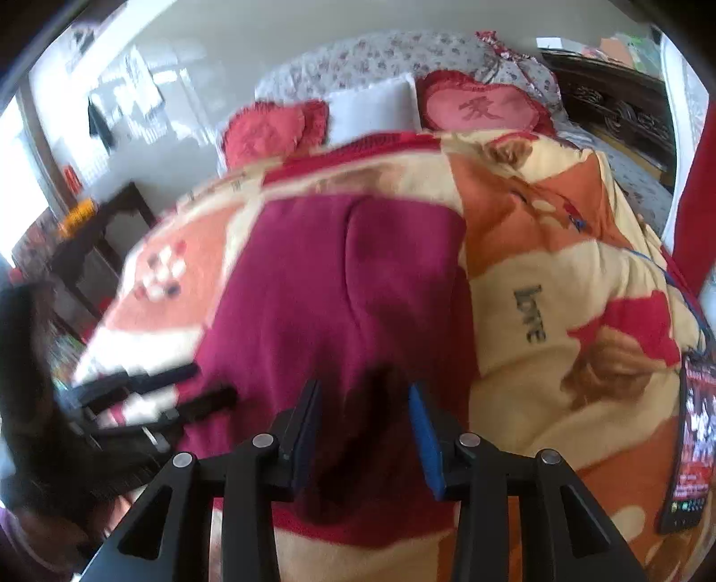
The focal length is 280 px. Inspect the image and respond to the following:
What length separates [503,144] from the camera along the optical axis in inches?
15.37

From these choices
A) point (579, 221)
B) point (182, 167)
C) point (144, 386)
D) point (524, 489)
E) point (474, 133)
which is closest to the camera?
point (524, 489)

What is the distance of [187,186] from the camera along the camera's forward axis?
1.289 meters

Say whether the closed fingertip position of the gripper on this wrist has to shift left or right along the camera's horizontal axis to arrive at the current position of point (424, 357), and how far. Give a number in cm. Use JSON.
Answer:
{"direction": "right", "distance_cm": 3.4}

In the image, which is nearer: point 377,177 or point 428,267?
point 428,267

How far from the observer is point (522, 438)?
14.6 centimetres

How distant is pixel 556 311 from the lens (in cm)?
18.9

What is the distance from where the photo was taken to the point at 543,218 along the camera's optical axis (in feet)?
0.990

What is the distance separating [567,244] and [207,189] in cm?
63.9

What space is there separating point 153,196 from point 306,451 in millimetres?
1999

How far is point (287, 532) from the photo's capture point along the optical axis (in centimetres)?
14.1

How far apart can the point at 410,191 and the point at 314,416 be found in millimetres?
275

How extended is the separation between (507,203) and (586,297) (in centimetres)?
14.0

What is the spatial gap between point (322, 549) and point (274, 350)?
133mm

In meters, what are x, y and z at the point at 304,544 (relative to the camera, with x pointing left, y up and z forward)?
(0.036, -0.148, 0.134)

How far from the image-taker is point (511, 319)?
0.198 meters

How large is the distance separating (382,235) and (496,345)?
0.118 meters

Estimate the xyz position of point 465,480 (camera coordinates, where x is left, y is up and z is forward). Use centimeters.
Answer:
(-2.9, -4.4, 6.3)

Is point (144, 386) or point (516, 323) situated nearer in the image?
point (144, 386)

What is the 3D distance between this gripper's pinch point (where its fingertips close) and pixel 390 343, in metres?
0.031

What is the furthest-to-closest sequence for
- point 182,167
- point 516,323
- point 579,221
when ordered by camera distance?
1. point 182,167
2. point 579,221
3. point 516,323

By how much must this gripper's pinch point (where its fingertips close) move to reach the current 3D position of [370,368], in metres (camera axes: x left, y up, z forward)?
(-0.004, 0.011, 0.008)

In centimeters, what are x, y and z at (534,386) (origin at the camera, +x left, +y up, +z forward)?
(-12.2, -4.7, 16.1)

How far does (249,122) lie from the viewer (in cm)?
71.8

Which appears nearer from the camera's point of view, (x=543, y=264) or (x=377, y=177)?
(x=543, y=264)

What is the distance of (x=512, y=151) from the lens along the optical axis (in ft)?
1.225

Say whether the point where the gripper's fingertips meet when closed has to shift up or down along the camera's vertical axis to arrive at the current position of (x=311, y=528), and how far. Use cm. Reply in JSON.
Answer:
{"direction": "down", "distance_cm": 9.7}
